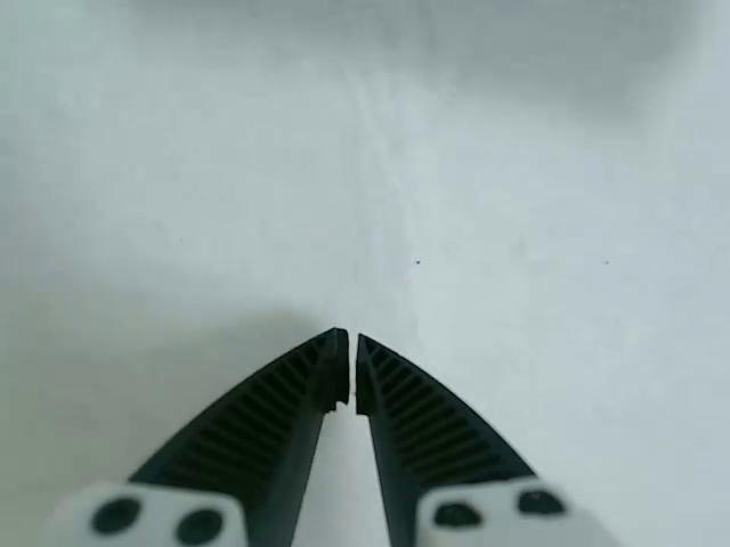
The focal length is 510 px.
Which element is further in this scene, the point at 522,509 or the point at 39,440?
the point at 39,440

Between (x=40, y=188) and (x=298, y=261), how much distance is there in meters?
0.064

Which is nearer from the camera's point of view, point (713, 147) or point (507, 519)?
point (507, 519)

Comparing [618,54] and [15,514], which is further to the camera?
[618,54]

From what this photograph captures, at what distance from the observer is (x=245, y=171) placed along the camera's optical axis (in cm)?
13.2

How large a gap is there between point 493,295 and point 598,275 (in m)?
0.032

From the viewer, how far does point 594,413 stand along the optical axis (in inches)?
5.63

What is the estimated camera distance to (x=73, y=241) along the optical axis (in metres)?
0.125

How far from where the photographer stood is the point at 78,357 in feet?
0.405

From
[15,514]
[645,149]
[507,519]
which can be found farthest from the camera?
[645,149]

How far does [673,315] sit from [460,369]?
0.065m

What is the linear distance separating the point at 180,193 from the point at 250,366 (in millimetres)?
47

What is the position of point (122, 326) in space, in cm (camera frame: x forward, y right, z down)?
(12.5, -6.1, 1.3)

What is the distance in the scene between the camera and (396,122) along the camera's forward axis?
13.9cm

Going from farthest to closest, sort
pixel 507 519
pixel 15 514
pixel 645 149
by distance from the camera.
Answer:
pixel 645 149 → pixel 15 514 → pixel 507 519

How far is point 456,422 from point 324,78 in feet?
0.307

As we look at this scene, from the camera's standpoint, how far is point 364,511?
0.431ft

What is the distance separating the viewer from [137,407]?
125 millimetres

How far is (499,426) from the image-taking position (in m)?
0.139

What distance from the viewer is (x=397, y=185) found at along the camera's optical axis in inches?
5.43

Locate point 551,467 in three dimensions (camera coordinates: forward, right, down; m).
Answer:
(0.140, 0.048, 0.053)

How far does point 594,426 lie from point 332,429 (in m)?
0.073

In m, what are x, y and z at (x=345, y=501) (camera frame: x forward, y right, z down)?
(0.131, -0.008, 0.058)
